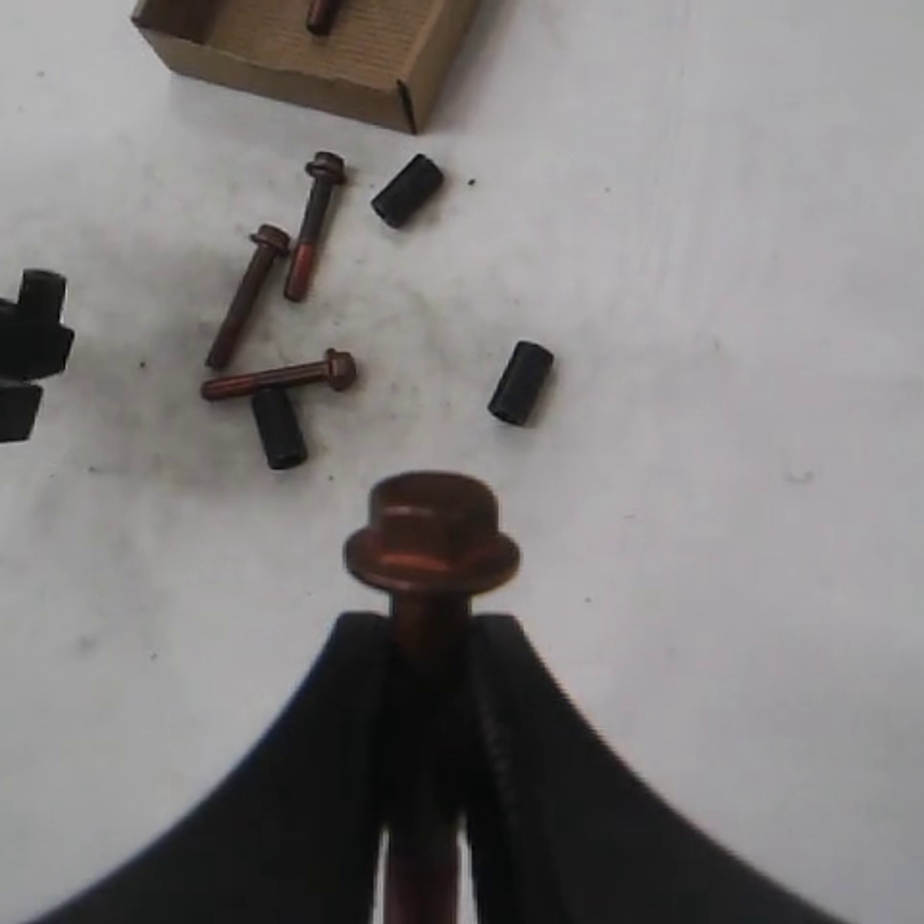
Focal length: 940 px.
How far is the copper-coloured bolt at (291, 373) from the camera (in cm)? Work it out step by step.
Physical size ≈ 7.3 cm
Opposite edges: (207, 381), (357, 367)
Apparent size = √((357 - 207)² + (381 - 367)²) = 151 px
Depth = focal length × physical size / apparent size = 940 × 7.3 / 151 = 45.4 cm
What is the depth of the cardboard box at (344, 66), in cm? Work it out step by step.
Physical size ≈ 14.9 cm
Opposite edges: (170, 66), (449, 66)
Apparent size = 449 - 170 = 279 px
Depth = focal length × physical size / apparent size = 940 × 14.9 / 279 = 50.2 cm
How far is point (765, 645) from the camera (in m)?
0.363
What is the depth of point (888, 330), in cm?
39.1
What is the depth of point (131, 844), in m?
0.391
